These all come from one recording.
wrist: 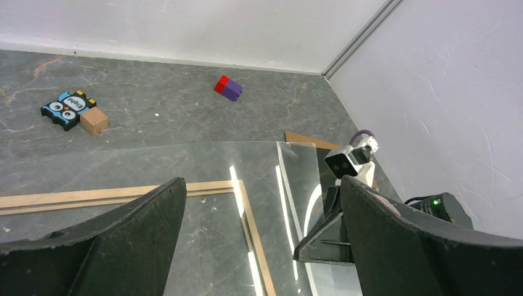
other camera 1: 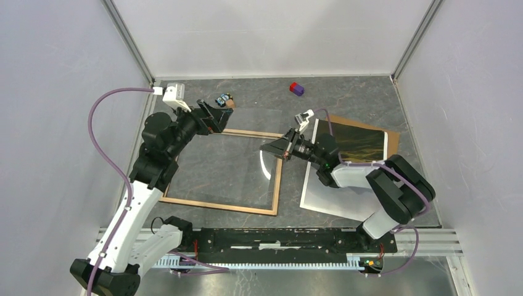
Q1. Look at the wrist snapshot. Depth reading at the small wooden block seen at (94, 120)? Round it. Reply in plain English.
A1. About 44 centimeters.

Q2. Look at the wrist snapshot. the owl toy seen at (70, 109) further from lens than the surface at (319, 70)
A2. nope

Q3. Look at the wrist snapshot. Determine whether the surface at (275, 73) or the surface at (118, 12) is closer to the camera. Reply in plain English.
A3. Closer: the surface at (118, 12)

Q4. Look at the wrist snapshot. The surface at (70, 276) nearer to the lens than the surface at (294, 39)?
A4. yep

